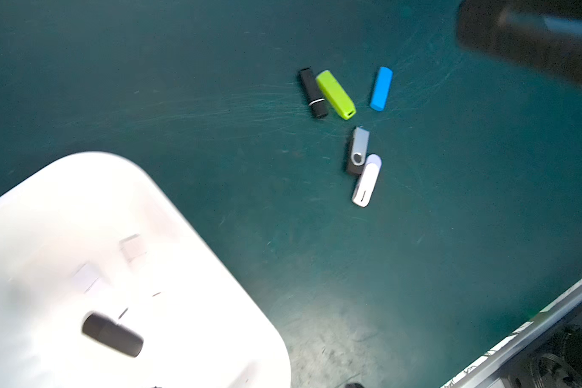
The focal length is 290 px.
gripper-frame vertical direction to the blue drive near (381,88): up
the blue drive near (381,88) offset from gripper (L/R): right: 15 cm
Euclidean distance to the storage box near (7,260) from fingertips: 24 cm
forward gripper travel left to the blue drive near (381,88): 31 cm
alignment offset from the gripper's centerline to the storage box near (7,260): left: 20 cm, then down: 4 cm
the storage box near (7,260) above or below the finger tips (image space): above
